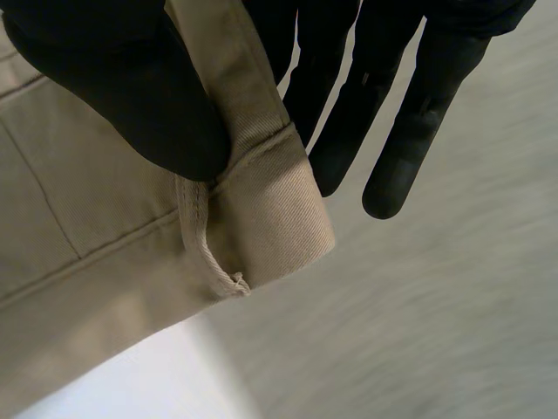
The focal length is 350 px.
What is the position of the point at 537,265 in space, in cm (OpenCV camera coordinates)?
(38.8, 8.8, 50.5)

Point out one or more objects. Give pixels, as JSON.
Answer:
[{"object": "shorts", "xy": [261, 200]}]

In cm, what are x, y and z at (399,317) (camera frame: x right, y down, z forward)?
(19.5, 17.4, 54.0)

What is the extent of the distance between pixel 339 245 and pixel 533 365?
0.340 metres

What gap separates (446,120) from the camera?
0.502m

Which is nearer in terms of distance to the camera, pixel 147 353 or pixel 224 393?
pixel 147 353

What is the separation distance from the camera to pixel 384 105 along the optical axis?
51.5 cm

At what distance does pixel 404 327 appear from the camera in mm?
540

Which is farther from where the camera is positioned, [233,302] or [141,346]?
[233,302]

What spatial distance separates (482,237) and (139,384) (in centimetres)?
50.8

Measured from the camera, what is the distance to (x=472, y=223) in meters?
0.511

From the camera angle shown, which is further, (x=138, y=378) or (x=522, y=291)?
(x=522, y=291)

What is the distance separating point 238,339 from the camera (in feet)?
1.896

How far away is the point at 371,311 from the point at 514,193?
0.903 feet

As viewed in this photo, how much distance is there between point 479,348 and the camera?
1.724ft

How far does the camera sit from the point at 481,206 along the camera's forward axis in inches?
19.96

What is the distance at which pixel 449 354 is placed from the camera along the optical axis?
20.98 inches

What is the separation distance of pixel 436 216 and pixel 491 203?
0.261ft
